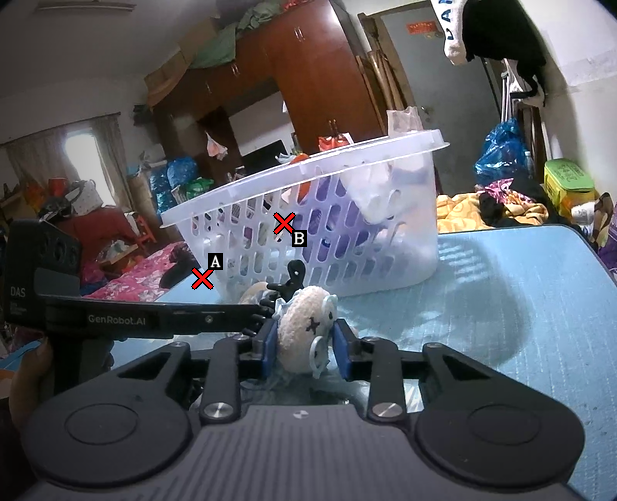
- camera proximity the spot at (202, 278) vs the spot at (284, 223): The spot at (284, 223).
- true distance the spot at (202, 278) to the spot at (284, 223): 27.8cm.
